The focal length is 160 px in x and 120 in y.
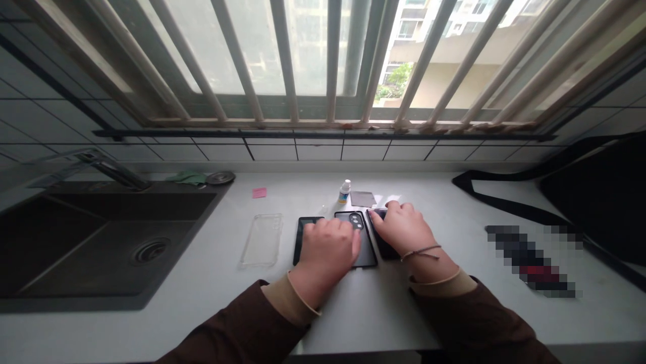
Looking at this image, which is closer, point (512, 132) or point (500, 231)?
point (500, 231)

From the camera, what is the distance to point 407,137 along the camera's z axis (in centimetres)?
50.2

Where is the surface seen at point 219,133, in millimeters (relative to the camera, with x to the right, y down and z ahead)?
(-315, -190, 471)

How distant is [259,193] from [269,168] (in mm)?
150

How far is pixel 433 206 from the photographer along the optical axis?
478mm

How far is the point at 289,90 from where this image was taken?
0.40 m

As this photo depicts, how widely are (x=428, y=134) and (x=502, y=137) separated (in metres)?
0.24

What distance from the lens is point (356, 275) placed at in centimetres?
31.6

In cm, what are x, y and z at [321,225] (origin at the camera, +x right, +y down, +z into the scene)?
(-1.1, 10.8, 30.6)

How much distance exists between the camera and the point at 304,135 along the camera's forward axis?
1.598 ft

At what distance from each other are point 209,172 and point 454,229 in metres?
0.79

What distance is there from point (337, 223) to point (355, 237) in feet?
0.18

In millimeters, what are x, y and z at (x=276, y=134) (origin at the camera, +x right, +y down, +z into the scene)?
(-151, -187, 474)

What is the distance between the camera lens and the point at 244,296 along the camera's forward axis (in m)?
0.23

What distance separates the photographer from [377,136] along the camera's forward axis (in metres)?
0.49

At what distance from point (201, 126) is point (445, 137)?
28.38 inches

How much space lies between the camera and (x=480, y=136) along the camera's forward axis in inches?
19.89

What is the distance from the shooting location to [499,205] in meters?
0.46

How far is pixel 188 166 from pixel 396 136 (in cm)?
71.7
